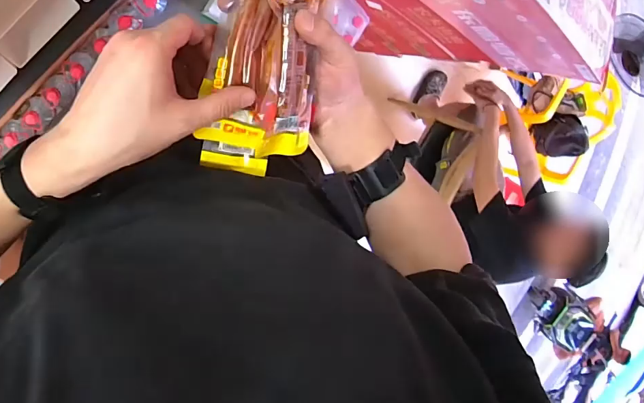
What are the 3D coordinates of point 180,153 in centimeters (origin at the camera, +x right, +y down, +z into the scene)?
(-12.8, -4.3, 36.2)

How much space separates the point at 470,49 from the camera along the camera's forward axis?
3.724 ft

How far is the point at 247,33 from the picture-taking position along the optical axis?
29.9 cm

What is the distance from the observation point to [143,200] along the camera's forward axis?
0.309 m

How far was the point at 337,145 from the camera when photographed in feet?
1.333

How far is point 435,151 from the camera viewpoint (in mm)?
1641

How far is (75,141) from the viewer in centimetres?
24.6

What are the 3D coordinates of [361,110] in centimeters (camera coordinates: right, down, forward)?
(4.0, -8.4, 39.7)

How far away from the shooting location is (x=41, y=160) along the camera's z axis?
241 mm

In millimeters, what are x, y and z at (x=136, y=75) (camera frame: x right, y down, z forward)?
(-119, -81, 243)

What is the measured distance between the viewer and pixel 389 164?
40.6 centimetres

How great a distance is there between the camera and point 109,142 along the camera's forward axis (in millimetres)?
252
